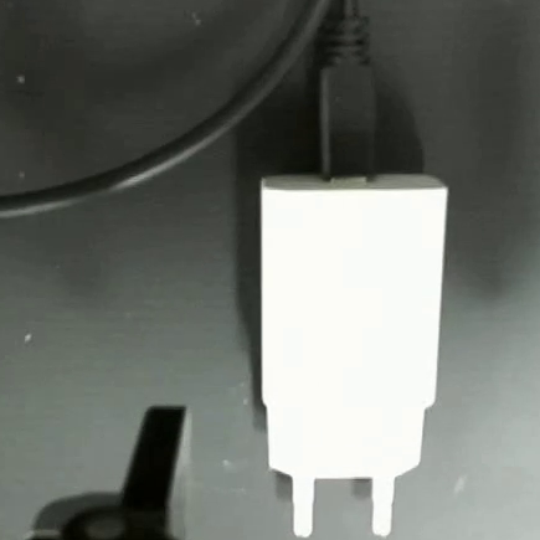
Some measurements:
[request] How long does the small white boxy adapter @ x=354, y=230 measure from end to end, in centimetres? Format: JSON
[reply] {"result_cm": 6.8}
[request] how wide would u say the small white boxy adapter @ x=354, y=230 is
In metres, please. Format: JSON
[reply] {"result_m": 0.038}
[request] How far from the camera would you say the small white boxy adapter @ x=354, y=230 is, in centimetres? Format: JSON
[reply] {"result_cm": 18.8}
